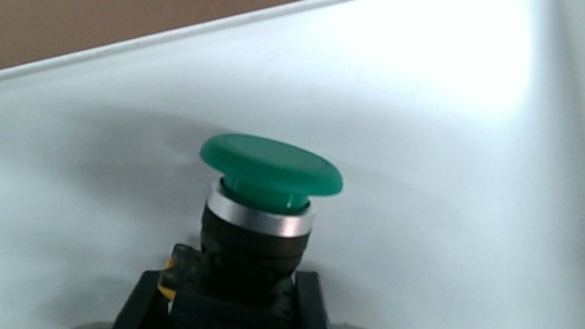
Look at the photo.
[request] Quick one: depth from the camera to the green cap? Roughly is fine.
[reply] about 0.13 m
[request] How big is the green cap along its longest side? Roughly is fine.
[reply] about 0.04 m
